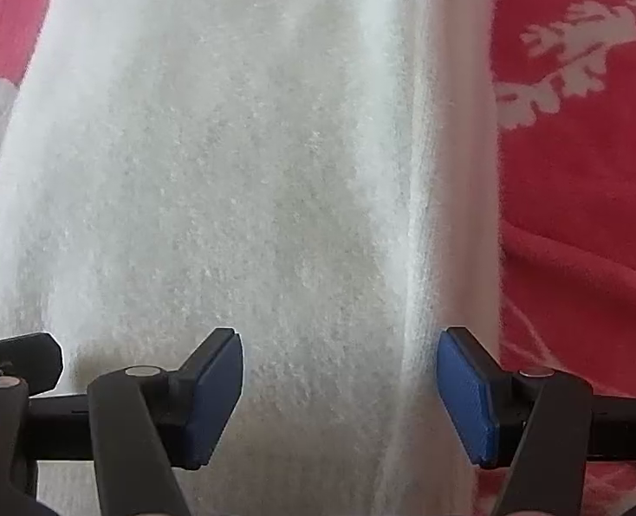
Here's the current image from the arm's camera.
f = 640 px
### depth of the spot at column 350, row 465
17.3 cm, roughly.

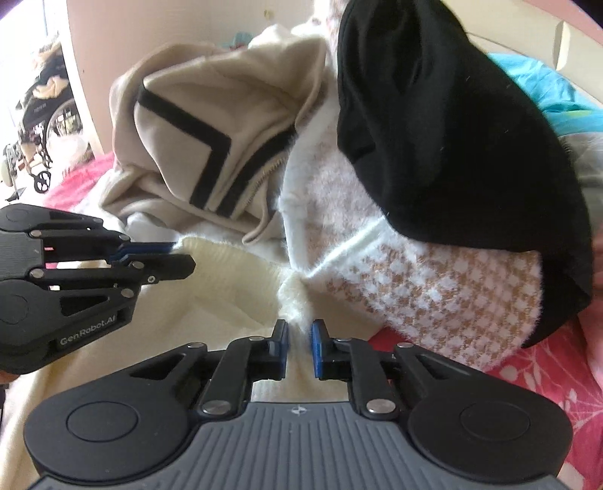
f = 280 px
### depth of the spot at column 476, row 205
10.9 cm, roughly.

